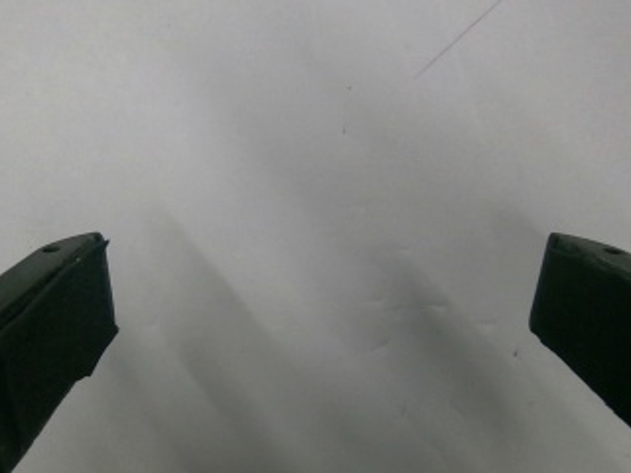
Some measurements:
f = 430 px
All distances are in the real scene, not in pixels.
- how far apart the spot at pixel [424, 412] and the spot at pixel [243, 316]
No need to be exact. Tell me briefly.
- approx 0.06 meters
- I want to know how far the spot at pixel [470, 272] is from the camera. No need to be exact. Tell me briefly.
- 0.12 meters.
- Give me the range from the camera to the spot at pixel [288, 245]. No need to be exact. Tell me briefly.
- Estimated at 0.12 meters.
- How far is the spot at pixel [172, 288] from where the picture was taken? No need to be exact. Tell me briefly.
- 0.12 meters, roughly.
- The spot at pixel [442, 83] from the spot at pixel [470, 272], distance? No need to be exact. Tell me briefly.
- Straight line: 0.06 meters.
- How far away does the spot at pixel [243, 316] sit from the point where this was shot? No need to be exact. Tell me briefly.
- 0.12 meters from the camera.
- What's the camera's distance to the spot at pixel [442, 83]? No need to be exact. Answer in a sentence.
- It's 0.13 meters away.
